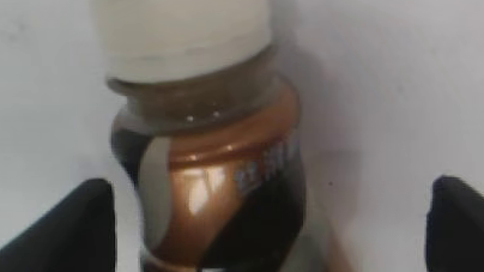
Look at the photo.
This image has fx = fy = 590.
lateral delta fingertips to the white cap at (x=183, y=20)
Left 15 millimeters

